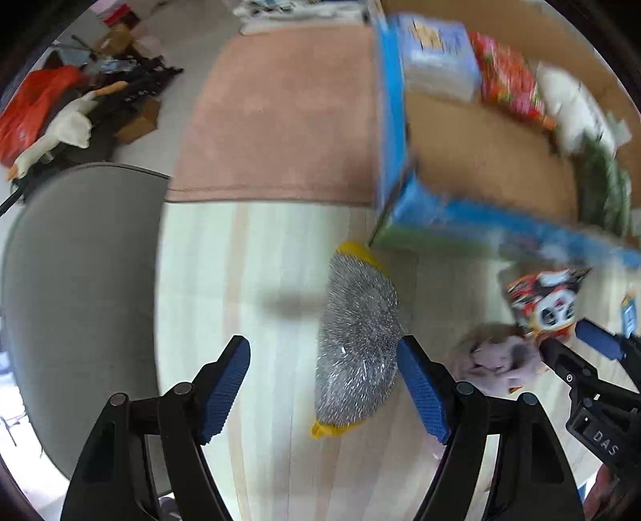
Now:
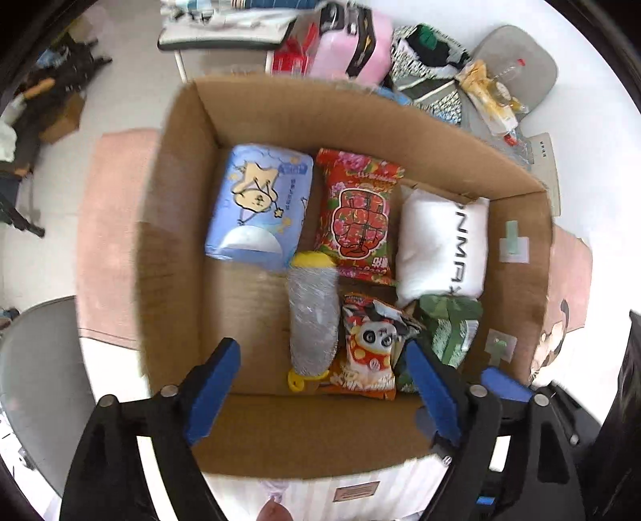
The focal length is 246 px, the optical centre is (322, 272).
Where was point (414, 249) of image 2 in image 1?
[553, 98]
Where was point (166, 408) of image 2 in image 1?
on the gripper
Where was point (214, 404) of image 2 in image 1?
on the gripper
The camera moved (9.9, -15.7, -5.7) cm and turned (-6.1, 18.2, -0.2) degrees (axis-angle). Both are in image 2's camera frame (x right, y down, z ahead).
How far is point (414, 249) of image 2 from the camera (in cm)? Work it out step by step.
In image 1: (553, 98)
Lens distortion: too large to triangulate
Depth by eye: about 20.6 cm
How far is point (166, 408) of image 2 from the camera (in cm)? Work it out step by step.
In image 1: it moves with the camera, so can't triangulate
Depth by eye: about 6.0 cm
